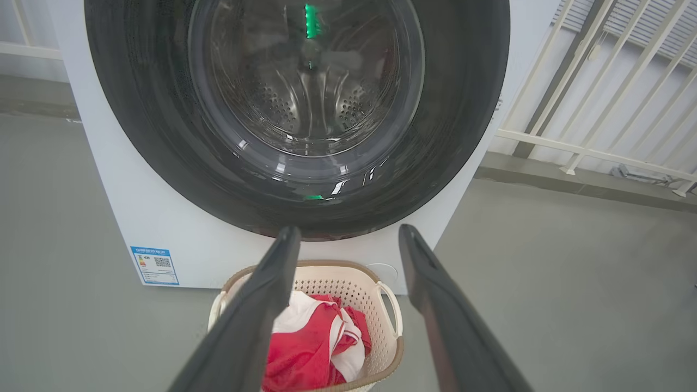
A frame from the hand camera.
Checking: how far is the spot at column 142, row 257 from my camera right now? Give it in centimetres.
49.0 centimetres
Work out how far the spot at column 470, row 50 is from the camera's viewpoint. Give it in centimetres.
30.2 centimetres
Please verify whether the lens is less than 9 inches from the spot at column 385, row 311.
no
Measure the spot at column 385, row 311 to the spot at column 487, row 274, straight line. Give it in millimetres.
444 millimetres
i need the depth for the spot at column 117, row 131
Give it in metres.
0.352 metres
